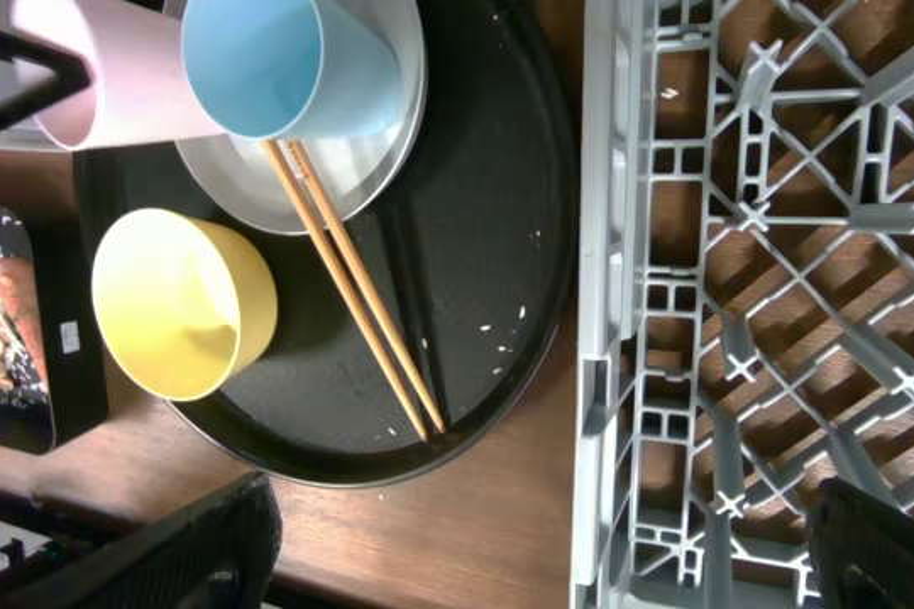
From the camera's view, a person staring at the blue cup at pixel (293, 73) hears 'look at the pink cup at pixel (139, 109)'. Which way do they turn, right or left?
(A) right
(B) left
B
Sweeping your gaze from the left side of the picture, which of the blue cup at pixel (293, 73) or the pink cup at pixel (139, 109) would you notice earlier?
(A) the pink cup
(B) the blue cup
A
